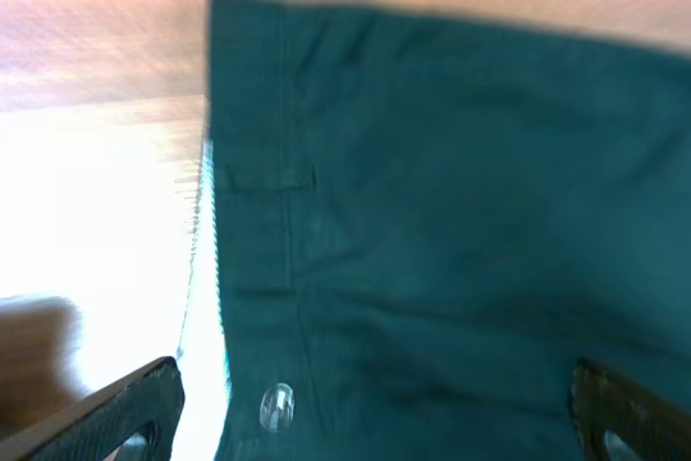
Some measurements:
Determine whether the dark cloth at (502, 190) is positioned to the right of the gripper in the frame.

Yes

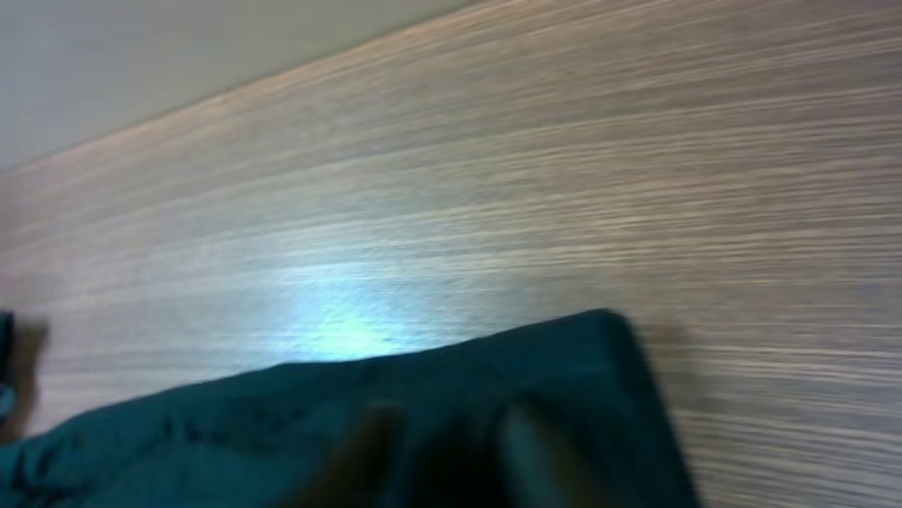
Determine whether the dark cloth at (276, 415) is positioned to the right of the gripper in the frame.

No

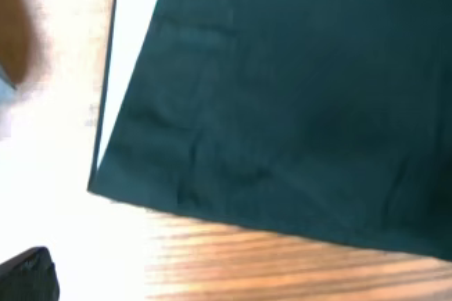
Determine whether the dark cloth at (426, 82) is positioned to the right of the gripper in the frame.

Yes

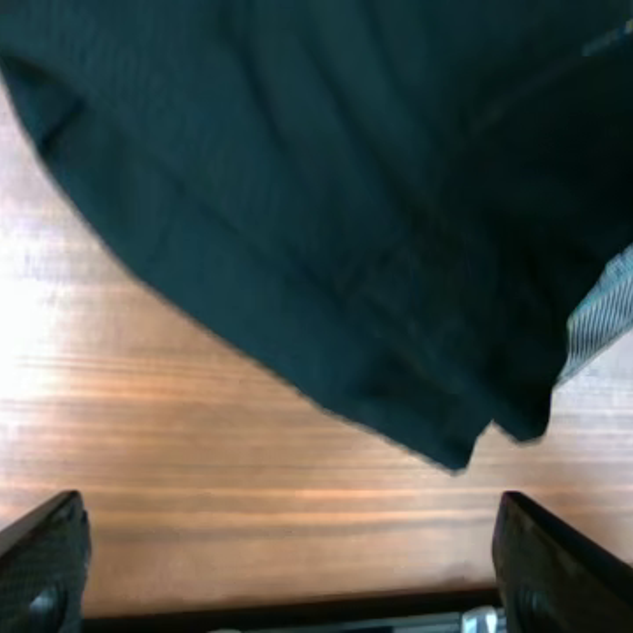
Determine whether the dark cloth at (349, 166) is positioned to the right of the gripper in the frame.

Yes

